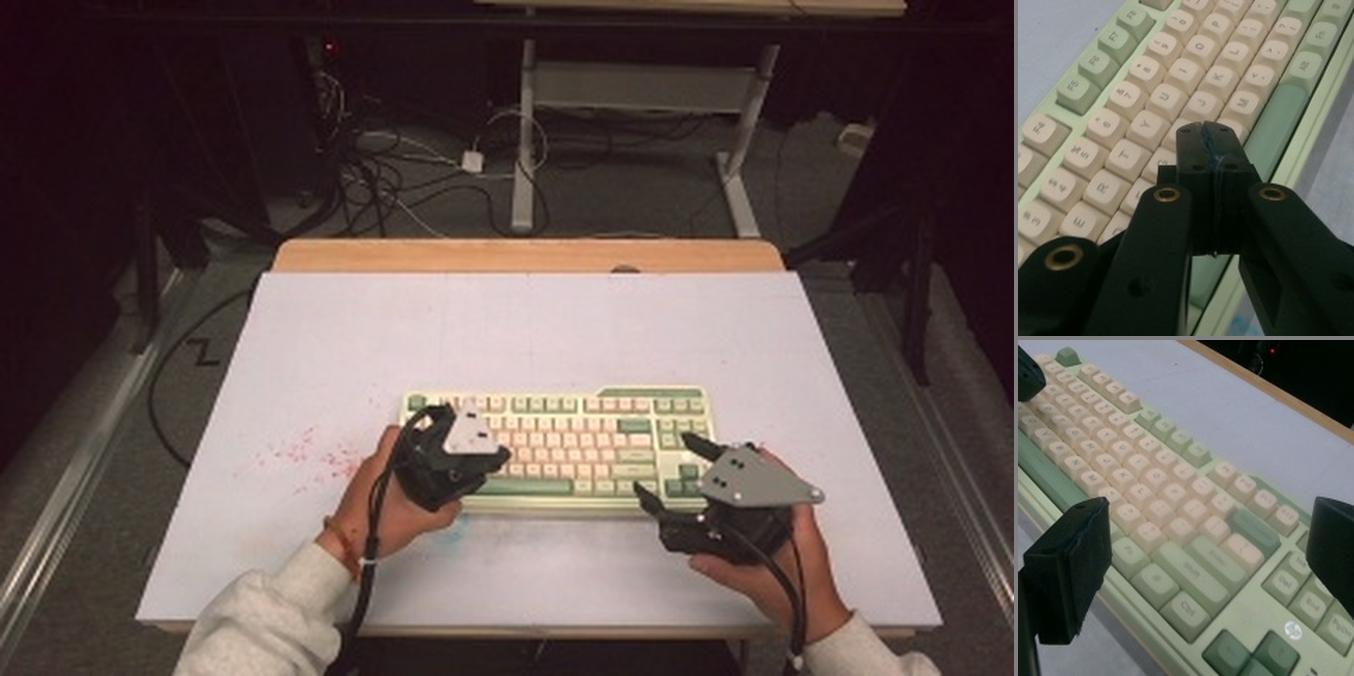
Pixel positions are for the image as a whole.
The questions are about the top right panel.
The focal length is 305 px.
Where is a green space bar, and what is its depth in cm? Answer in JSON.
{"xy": [1277, 117], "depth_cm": 14.9}
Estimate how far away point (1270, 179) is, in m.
0.145
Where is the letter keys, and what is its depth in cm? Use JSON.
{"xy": [1169, 105], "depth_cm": 15.7}
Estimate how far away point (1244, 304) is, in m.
0.143
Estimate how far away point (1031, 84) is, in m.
0.218
